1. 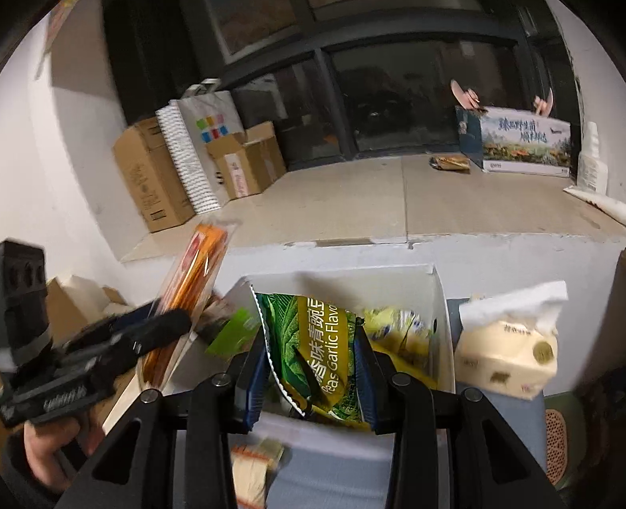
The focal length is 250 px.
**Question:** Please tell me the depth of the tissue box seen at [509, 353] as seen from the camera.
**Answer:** 18.1 centimetres

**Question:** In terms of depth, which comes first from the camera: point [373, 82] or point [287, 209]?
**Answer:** point [287, 209]

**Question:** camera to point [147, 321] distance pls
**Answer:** 11.5 centimetres

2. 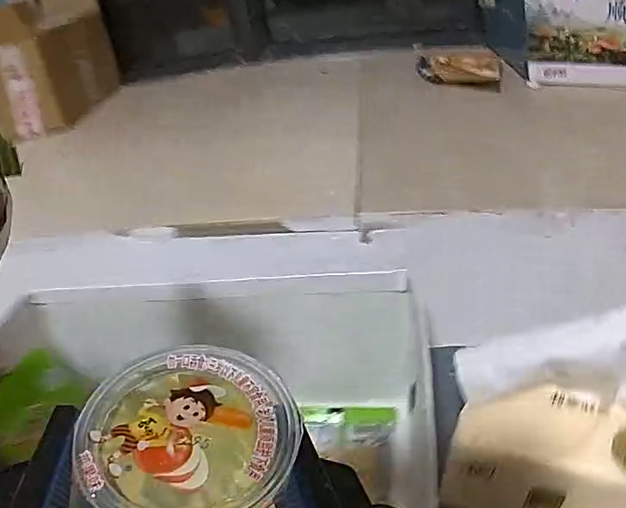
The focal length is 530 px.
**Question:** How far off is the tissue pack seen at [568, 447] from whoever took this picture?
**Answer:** 25.1 centimetres

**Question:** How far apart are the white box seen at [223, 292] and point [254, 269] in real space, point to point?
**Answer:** 5.8 centimetres

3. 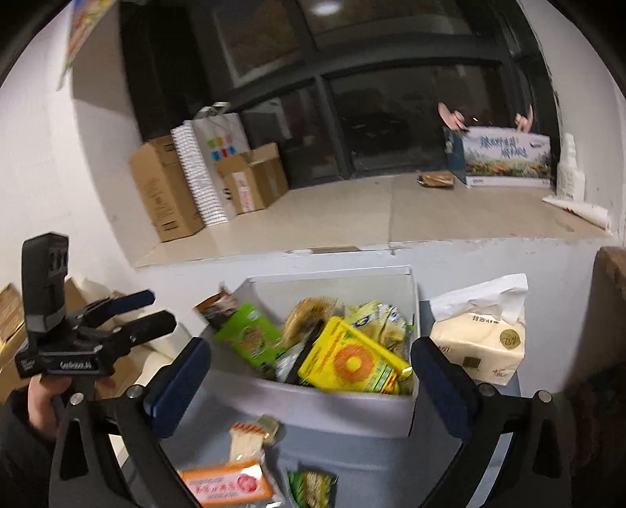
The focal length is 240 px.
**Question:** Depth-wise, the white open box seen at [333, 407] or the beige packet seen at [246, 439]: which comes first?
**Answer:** the white open box

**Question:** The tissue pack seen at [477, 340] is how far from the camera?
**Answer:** 22.8 centimetres

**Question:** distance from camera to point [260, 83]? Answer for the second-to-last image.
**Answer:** 72.9 centimetres

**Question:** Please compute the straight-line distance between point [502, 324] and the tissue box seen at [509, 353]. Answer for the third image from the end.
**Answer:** 3.5 centimetres

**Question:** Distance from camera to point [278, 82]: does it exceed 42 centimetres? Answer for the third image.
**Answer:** yes

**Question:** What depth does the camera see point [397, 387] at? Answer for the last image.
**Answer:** 24.0 centimetres

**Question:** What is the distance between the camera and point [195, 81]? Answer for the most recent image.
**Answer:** 86.2 centimetres

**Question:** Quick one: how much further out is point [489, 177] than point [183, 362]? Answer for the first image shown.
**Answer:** 19.6 centimetres

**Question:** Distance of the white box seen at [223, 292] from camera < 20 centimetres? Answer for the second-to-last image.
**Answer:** no

